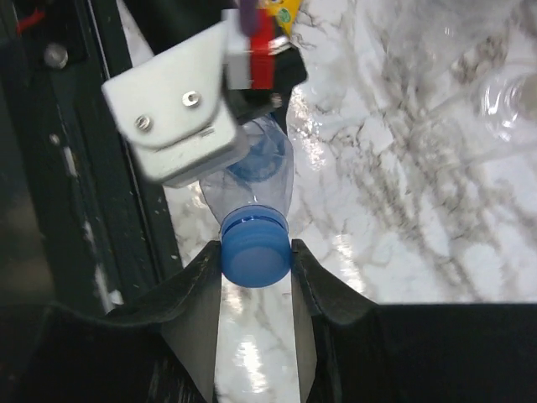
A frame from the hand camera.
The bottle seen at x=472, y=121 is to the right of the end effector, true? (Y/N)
Y.
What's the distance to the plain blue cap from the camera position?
134mm.
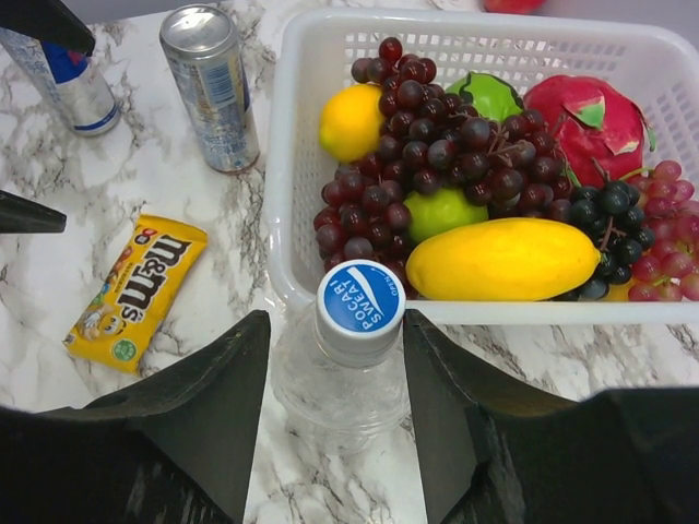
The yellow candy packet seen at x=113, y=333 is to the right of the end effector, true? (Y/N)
N.
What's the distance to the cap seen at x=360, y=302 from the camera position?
134mm.
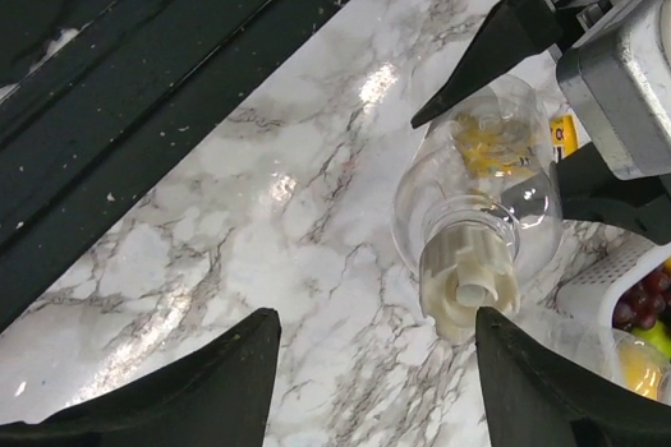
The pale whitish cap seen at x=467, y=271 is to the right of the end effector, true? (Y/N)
Y.
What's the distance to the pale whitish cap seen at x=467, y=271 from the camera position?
152mm.
